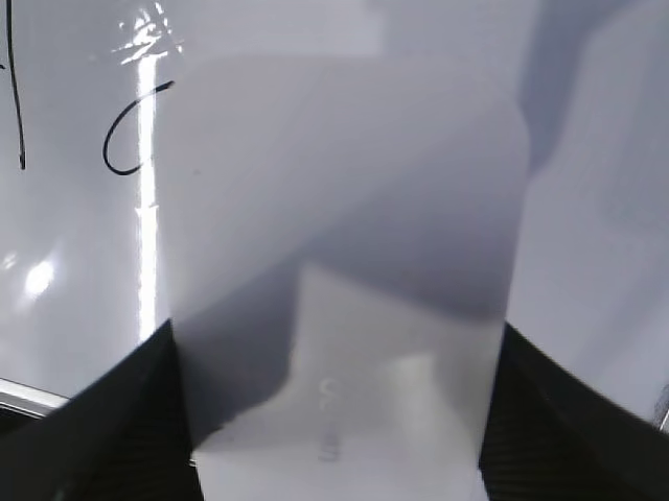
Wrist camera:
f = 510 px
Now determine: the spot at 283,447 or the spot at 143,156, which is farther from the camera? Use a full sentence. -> Of the spot at 283,447 and the spot at 143,156, the one farther from the camera is the spot at 143,156.
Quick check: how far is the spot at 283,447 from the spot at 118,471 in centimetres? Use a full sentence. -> The spot at 118,471 lies at a distance from the spot at 283,447 of about 3.9cm.
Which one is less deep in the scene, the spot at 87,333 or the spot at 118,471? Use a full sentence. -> Of the two, the spot at 87,333 and the spot at 118,471, the one nearest the camera is the spot at 118,471.
